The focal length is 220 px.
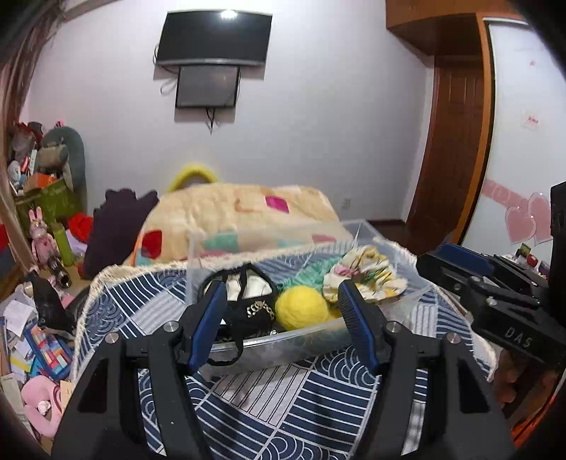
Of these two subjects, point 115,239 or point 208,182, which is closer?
point 115,239

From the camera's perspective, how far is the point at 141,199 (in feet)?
2.28

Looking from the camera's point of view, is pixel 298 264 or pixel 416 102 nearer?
pixel 298 264

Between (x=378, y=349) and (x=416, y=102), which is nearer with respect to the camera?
(x=378, y=349)

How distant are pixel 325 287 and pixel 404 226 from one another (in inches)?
95.47

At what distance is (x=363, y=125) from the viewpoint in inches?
63.09

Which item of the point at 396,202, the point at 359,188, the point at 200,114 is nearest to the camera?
the point at 200,114

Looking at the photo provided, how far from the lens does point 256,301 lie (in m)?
0.17

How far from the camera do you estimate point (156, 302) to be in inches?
9.72

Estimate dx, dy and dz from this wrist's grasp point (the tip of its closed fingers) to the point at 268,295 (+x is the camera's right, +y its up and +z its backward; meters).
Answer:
(-0.013, -0.025, -0.061)

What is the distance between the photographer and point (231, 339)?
145 mm

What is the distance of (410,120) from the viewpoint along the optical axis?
5.606 ft

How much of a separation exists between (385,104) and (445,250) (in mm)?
1957

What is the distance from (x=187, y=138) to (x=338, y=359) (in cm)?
147.7

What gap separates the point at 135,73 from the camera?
35.53 inches

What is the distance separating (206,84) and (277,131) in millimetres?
607

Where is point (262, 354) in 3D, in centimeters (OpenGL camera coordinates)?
(-1.8, -10.5, -16.0)

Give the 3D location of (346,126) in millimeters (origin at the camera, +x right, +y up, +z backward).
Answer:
(511, 827, -1565)

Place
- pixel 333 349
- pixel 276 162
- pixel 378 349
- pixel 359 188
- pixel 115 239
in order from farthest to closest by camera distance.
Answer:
1. pixel 359 188
2. pixel 276 162
3. pixel 115 239
4. pixel 333 349
5. pixel 378 349

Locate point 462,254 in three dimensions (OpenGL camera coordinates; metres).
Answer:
(0.159, -0.023, -0.144)

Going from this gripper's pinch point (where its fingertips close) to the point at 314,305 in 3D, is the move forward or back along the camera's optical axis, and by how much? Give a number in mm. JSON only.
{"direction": "forward", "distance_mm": 48}

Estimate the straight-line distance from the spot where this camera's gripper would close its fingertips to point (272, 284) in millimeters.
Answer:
117

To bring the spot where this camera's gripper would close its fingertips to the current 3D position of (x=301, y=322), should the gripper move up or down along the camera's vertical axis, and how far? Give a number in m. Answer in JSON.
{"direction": "down", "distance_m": 0.042}

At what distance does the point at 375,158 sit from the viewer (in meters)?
1.79

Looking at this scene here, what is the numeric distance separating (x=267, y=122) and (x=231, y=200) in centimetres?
91.7

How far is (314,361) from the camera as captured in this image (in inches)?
7.80

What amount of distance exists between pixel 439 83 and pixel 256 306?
261.4 centimetres
